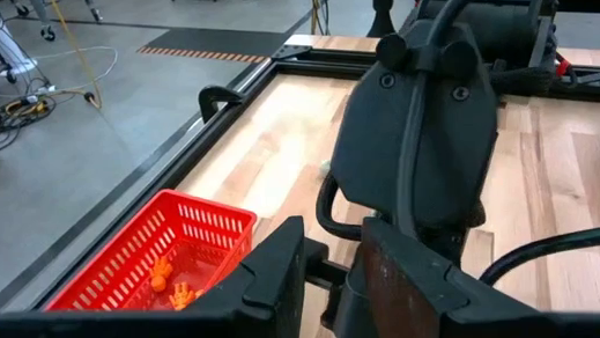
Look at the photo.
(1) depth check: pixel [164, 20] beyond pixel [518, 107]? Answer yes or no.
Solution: Yes.
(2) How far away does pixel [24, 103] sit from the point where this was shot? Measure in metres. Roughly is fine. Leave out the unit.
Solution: 2.5
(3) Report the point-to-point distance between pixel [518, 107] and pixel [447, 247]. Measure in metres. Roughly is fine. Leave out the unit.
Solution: 0.5
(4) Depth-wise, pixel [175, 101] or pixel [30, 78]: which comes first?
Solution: pixel [175, 101]
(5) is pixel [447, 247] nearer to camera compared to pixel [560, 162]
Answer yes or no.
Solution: Yes.
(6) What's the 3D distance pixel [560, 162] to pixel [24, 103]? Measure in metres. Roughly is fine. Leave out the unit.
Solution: 3.1
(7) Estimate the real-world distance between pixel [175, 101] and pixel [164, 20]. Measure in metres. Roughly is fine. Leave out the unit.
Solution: 1.7
